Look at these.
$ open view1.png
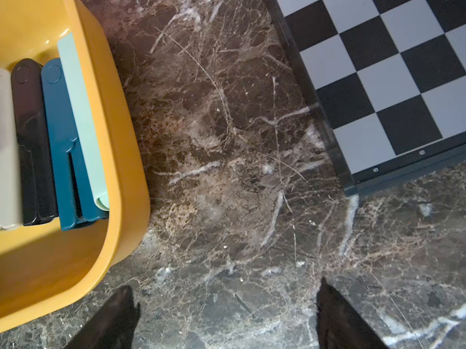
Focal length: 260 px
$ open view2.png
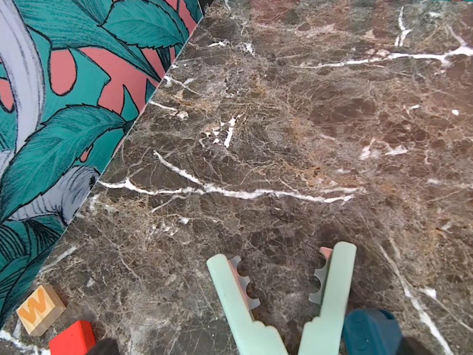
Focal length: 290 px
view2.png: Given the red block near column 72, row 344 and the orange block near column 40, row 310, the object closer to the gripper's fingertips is the red block.
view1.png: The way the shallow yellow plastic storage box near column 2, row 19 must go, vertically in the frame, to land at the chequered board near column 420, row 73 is down.
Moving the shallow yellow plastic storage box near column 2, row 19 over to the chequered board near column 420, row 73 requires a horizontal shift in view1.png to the right.
